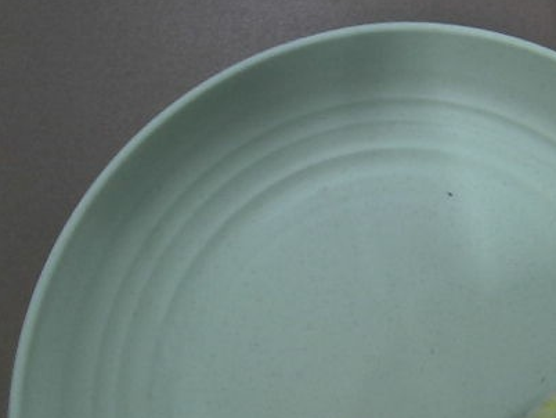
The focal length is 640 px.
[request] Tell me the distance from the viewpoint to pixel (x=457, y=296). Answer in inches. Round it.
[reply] Its depth is about 8 in.
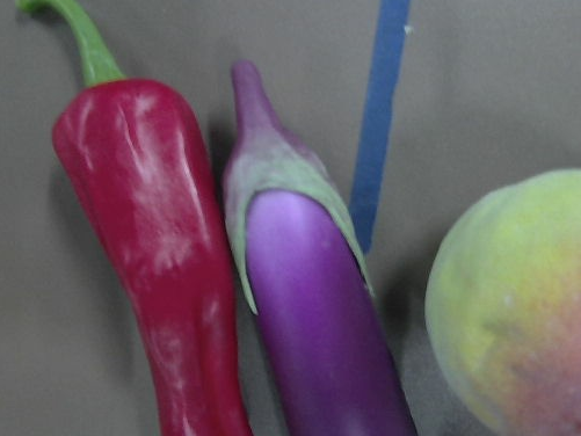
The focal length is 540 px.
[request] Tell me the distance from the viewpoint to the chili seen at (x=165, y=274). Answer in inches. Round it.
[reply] Its depth is about 6 in.
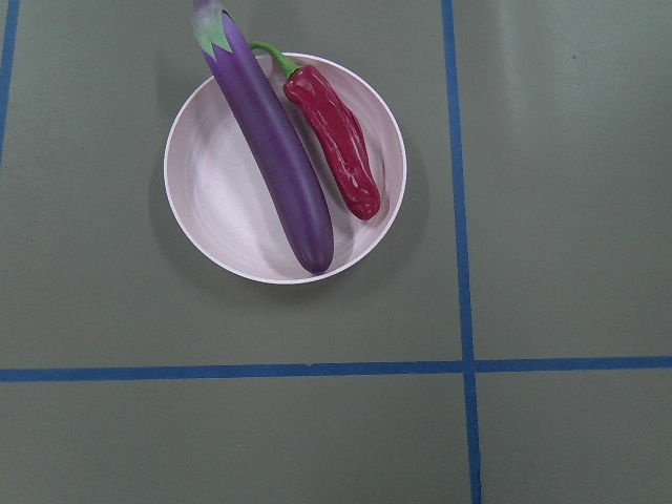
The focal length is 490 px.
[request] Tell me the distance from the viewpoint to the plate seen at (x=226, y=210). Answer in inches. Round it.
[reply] Its depth is about 16 in.
